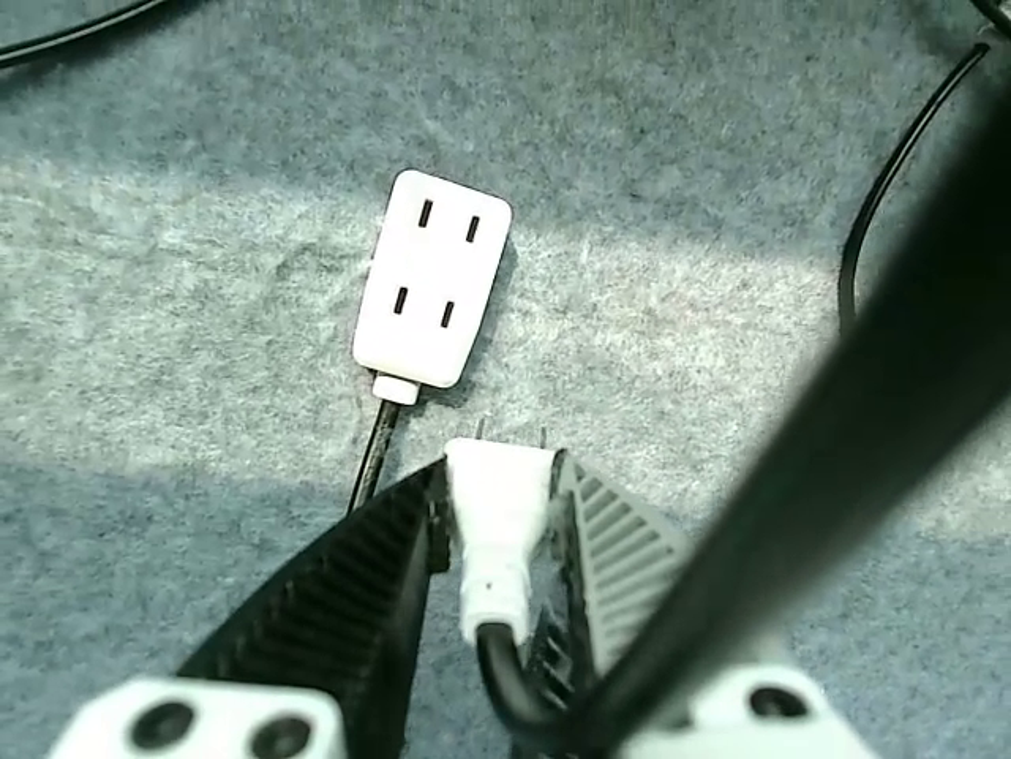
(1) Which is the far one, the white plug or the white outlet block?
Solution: the white outlet block
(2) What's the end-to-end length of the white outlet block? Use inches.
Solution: ~2.2 inches
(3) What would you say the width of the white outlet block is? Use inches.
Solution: ~1.3 inches
